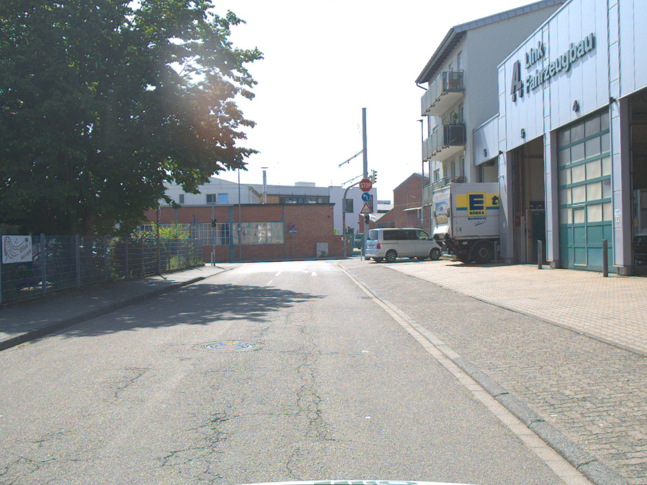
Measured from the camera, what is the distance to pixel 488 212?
30.3 meters

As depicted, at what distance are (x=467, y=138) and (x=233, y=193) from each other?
47059 mm

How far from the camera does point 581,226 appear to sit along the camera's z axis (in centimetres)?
2159

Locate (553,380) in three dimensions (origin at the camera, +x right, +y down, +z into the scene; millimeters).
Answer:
(2356, 1353, 6675)

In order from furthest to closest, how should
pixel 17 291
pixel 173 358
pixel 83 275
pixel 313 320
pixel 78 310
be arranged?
pixel 83 275, pixel 17 291, pixel 78 310, pixel 313 320, pixel 173 358

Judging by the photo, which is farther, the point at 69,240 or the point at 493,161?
the point at 493,161

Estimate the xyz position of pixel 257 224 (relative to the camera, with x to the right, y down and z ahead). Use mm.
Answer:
(-6369, -1628, 63012)

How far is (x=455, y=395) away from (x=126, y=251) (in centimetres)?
2014

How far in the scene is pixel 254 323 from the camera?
39.0 feet

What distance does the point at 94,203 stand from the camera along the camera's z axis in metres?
20.0

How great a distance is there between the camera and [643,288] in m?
14.4

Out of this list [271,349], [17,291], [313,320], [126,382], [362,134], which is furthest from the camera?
[362,134]

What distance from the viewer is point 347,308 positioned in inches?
582

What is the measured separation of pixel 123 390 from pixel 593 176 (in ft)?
58.4

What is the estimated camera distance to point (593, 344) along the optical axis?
8343 millimetres

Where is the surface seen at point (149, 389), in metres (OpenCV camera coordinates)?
(-1.81, 1.46, 6.84)

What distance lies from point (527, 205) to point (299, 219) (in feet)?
119

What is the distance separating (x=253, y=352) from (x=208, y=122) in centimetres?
1586

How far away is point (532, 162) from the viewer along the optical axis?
2983 centimetres

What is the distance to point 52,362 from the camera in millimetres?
8705

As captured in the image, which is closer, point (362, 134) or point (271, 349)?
point (271, 349)

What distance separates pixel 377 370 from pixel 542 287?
10.1 metres

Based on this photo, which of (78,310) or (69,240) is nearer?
(78,310)
